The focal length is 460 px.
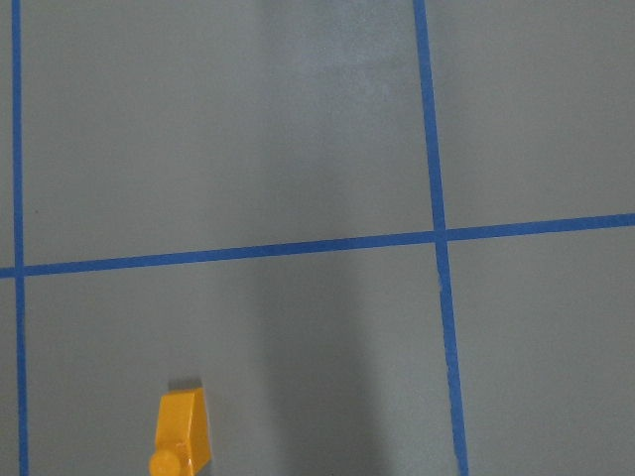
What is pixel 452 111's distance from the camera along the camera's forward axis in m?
0.392

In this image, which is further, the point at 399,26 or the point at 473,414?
the point at 399,26

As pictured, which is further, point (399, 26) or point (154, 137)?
point (154, 137)

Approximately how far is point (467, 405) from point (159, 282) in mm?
289

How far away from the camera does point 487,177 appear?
0.385 meters

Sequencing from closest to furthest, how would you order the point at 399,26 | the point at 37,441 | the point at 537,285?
the point at 537,285
the point at 399,26
the point at 37,441

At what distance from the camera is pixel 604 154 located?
14.66 inches

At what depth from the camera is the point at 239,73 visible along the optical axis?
0.422 meters

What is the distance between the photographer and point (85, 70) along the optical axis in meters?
0.445

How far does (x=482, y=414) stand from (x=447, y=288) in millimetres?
106

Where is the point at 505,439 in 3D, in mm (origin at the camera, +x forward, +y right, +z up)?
(371, 151, -165)

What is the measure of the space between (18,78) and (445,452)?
0.531 meters

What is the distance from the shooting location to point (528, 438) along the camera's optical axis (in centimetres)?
36.8

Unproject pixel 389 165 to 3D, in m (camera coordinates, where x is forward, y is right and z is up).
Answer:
(0.397, 0.061, 0.062)

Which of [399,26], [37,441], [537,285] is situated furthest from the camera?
[37,441]

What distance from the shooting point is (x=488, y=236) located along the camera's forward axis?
38.2 centimetres

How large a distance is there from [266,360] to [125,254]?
16.5 cm

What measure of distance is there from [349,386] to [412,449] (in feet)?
0.236

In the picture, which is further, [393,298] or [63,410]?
[63,410]

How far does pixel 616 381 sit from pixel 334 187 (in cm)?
27.5

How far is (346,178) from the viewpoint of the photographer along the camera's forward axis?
402 mm

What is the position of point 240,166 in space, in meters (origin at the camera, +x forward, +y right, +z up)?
(0.417, -0.071, 0.064)

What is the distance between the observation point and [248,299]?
0.408 metres
